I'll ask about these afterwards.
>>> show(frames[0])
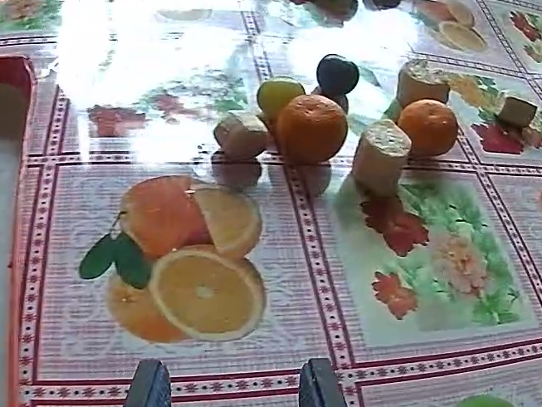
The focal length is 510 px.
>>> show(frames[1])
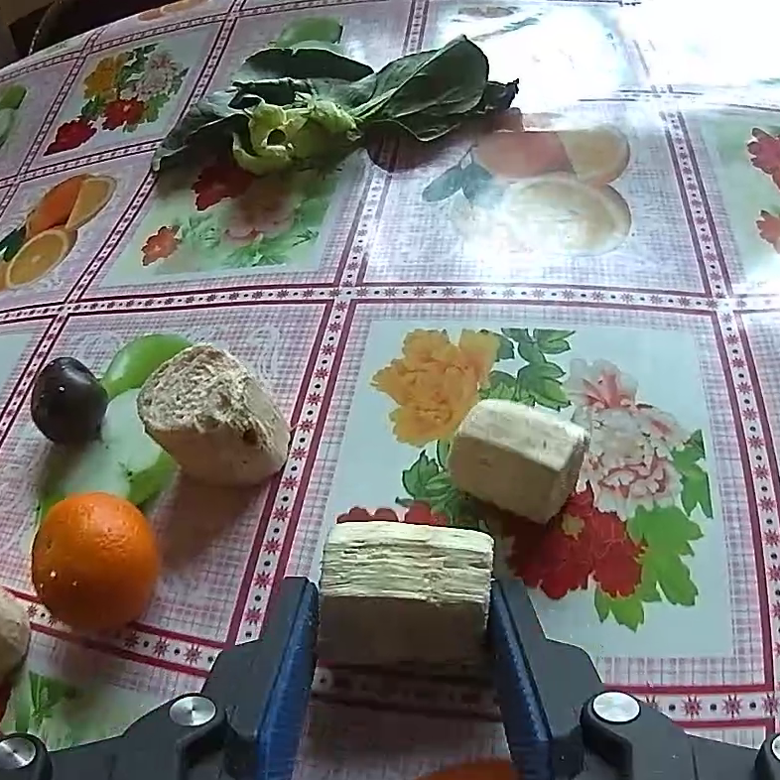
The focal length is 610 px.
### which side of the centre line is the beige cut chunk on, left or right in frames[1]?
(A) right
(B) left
B

